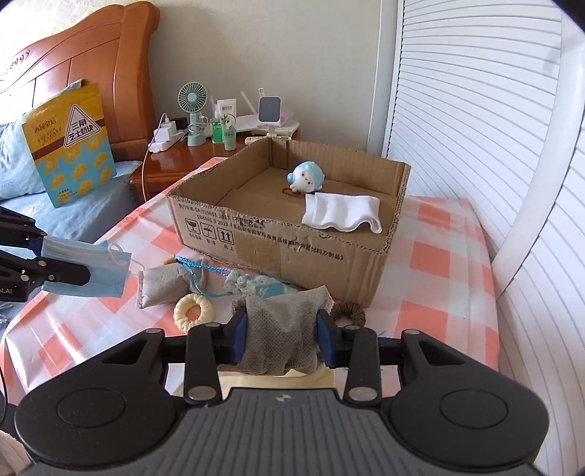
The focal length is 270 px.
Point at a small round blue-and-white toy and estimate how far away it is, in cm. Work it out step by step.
Position in the image: (307, 177)
Endpoints: (289, 183), (322, 172)
Size in pixels = √((322 - 289)² + (183 - 172)²) = 35 px
Physical size ≈ 5.2 cm
Depth = focal length · physical size / size in pixels = 270 · 5.2 / 35 = 40.1 cm
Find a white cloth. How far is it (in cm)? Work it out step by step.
Position in the image: (342, 212)
Endpoints: (305, 210), (378, 215)
Size in pixels = √((378 - 305)² + (215 - 210)²) = 73 px
Physical size ≈ 9.4 cm
Depth = focal length · physical size / size in pixels = 270 · 9.4 / 73 = 34.8 cm
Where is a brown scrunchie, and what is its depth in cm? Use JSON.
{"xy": [352, 311], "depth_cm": 25.0}
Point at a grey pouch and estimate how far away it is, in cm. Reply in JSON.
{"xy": [167, 283], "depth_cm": 26.7}
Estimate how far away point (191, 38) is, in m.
0.71
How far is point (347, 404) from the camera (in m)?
0.06
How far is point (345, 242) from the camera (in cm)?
22.1
